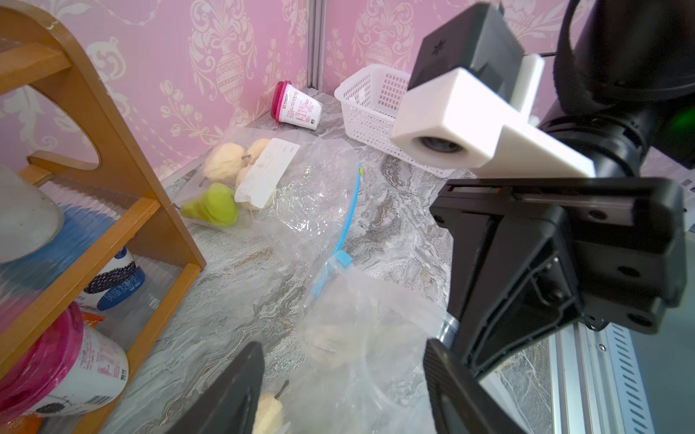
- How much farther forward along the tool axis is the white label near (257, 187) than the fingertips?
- 27.5 centimeters
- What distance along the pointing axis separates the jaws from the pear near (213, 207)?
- 28.0 centimeters
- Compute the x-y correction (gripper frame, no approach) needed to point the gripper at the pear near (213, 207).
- 20.4 centimeters to the left; 7.5 centimeters down
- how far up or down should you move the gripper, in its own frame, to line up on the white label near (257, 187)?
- 4.3 centimeters down
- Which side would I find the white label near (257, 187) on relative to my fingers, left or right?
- left
